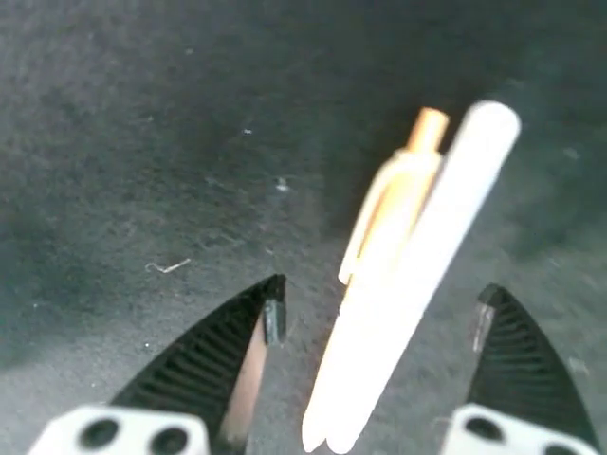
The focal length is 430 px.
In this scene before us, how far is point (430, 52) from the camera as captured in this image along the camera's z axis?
112 millimetres

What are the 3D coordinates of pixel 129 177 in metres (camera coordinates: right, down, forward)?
(-0.058, -0.016, 0.135)

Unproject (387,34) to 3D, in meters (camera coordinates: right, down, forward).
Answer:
(0.019, -0.050, 0.111)

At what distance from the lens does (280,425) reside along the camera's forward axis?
0.18 m

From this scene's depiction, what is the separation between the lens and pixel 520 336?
104mm

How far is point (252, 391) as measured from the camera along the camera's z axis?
0.347 ft

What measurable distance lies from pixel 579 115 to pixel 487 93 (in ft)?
0.09

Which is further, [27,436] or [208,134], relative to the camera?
[27,436]

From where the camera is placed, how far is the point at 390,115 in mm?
120

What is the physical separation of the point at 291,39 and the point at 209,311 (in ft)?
0.32

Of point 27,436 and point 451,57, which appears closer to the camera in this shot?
point 451,57

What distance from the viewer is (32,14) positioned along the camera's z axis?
114 millimetres

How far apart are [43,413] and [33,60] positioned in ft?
0.50

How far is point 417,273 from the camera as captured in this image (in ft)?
0.45

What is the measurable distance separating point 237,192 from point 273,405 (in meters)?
0.10

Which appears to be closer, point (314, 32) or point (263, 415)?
point (314, 32)

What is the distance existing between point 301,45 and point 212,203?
2.15 inches

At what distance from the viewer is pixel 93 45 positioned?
11.7 centimetres

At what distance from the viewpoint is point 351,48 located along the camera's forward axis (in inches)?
4.45

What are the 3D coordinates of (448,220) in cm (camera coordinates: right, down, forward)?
(3.9, -0.2, 12.7)

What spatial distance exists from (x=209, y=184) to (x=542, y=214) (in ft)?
0.34
